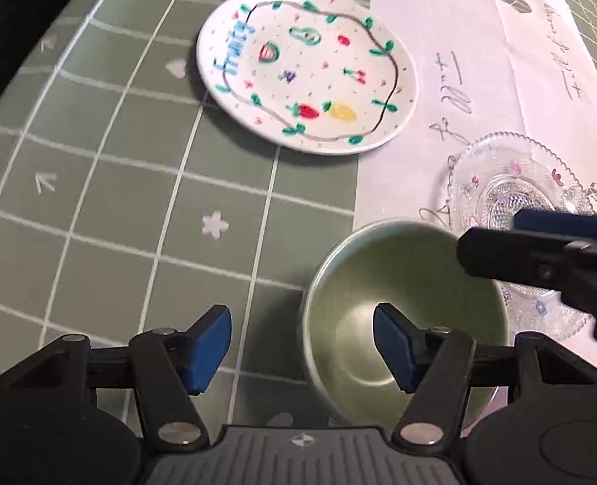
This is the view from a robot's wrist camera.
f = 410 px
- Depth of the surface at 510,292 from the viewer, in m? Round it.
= 0.24
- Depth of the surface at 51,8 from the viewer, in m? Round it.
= 0.23
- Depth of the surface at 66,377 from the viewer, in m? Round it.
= 0.07
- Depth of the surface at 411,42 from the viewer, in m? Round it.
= 0.29
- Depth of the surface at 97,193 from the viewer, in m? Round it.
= 0.20
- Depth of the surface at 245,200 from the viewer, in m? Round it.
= 0.22
